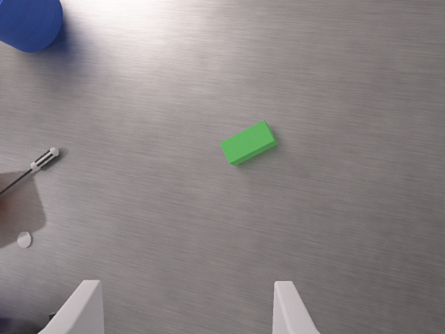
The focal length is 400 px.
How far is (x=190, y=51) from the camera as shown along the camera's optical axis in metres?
0.47

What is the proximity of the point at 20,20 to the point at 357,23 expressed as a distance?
14.80 inches

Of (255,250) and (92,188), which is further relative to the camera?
(92,188)

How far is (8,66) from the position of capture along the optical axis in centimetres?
53.8

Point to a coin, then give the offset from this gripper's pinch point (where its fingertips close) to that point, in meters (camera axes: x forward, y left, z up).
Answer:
(24, 240), offset (0.359, 0.235, -0.039)

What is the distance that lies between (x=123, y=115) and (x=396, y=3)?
0.32 meters

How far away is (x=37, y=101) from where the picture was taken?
1.705 ft

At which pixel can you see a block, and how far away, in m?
[248,143], 0.411 m

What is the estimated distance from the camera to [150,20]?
484mm

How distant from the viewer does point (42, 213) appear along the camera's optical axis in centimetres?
50.3

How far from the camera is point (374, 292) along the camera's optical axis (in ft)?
1.28

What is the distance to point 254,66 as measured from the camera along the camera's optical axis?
443 mm

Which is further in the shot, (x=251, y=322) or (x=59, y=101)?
(x=59, y=101)

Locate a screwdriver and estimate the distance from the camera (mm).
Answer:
(37, 165), 497 mm

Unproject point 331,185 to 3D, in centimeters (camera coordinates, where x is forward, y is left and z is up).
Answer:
(40.9, -11.0, -1.9)

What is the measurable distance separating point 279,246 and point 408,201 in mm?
132

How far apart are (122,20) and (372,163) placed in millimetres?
336

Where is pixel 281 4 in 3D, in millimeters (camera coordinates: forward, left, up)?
(440, -65, 177)

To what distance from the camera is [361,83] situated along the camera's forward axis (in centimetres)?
41.0
